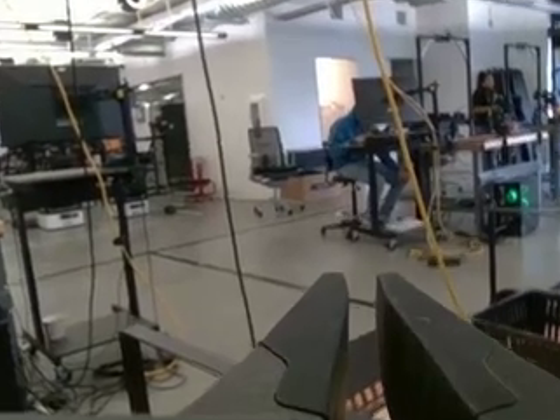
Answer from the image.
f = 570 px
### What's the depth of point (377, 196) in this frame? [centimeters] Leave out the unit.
518.2

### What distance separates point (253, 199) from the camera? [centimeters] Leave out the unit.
613.4

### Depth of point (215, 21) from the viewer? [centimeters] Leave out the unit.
589.9

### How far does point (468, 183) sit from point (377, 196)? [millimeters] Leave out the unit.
876

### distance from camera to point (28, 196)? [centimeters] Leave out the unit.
307.5

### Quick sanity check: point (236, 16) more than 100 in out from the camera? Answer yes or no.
Yes

